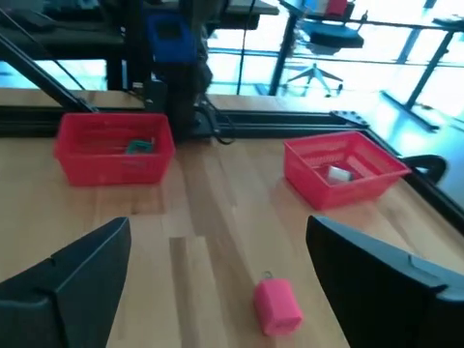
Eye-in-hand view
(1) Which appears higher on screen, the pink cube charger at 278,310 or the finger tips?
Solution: the finger tips
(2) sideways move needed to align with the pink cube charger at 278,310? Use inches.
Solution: 2.5 in to the right
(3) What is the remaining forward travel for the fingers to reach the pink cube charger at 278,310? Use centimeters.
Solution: 12.5 cm
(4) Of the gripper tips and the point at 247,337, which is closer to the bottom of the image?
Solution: the point at 247,337
